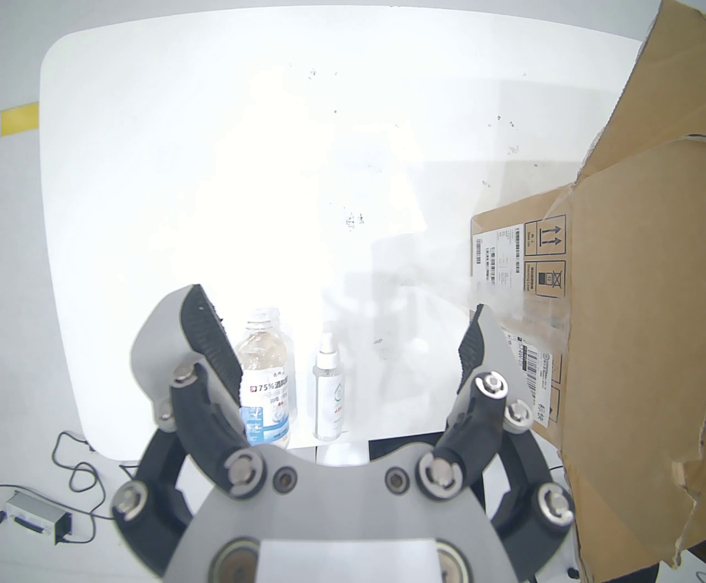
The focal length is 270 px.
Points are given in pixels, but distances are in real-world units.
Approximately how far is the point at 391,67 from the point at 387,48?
2.5 centimetres

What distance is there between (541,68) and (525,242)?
310mm

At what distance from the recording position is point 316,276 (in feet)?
1.153

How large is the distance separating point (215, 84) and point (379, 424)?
1.663 ft

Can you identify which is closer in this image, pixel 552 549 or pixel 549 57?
pixel 552 549

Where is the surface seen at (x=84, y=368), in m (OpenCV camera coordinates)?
(-0.355, 0.102, 0.340)

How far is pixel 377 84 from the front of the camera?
333mm

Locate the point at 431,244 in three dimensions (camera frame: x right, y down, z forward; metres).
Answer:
(0.120, -0.068, 0.358)

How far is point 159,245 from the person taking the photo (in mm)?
332

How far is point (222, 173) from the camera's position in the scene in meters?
0.329

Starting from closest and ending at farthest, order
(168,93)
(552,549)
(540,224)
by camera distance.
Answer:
(552,549) → (540,224) → (168,93)

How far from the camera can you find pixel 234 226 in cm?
33.7

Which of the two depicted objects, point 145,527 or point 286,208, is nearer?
point 145,527

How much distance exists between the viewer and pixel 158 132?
1.044ft

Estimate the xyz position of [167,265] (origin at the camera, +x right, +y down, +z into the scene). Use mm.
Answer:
(-228, -37, 335)

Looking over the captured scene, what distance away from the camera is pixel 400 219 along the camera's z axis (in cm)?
35.2

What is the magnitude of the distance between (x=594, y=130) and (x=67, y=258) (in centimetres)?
76.4

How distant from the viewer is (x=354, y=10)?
0.321 m

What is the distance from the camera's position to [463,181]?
35.3cm

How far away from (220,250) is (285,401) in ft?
0.686

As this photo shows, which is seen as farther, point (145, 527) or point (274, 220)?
point (274, 220)

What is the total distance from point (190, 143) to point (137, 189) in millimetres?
90

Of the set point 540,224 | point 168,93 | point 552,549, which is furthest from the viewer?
point 168,93
